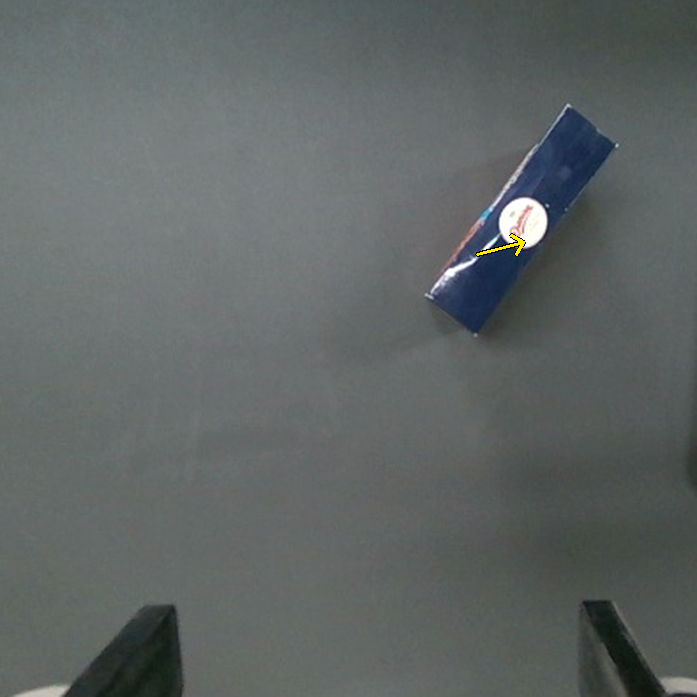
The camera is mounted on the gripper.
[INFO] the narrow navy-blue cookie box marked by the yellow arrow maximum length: 14.9 cm.
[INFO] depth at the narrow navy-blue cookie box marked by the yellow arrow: 44.7 cm.
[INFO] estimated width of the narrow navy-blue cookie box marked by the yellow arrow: 4.1 cm.
